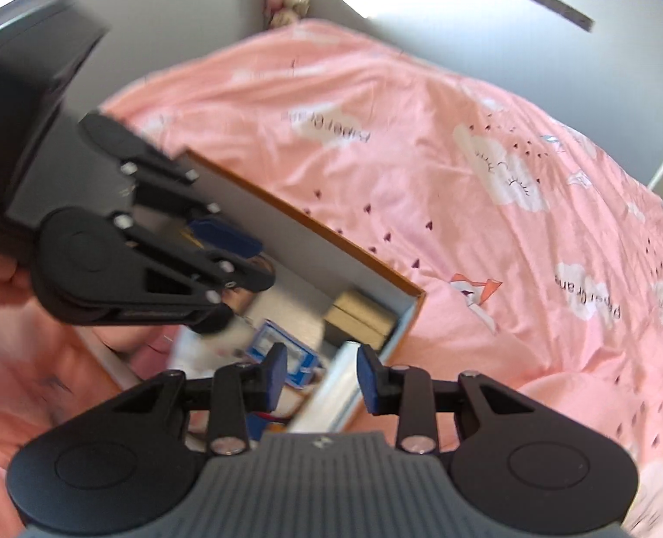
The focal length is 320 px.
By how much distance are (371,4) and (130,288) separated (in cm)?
202.6

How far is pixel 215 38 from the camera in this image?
1377 millimetres

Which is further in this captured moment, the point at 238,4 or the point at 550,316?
the point at 238,4

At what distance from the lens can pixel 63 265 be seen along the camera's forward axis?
8.4 centimetres

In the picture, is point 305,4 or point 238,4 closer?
point 238,4

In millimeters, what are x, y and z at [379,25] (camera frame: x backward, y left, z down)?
(-1475, -285, -1406)

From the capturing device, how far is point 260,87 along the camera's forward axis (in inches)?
21.93

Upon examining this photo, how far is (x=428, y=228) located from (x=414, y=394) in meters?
0.358

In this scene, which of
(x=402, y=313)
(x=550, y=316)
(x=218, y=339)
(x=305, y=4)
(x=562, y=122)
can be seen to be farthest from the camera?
(x=305, y=4)

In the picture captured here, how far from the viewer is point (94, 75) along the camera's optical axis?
0.932 m

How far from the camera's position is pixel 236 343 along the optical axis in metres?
0.247

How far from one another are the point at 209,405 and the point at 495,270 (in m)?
0.418

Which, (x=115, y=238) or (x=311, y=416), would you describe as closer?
(x=115, y=238)

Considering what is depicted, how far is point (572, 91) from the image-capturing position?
114.7 cm

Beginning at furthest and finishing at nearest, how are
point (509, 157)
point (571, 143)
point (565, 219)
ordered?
point (571, 143)
point (509, 157)
point (565, 219)

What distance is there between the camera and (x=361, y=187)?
1.537ft

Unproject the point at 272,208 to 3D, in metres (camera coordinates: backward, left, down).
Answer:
(-0.300, 0.055, -0.057)

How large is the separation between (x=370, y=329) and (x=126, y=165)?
0.238 m

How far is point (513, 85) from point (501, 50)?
0.203 metres

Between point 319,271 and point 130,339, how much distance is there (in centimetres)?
21.1

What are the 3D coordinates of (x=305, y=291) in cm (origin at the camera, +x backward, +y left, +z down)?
(-36.3, 2.9, 2.5)

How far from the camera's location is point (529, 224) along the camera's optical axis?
1.594ft

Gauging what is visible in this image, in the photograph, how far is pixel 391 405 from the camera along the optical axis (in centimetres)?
9.6
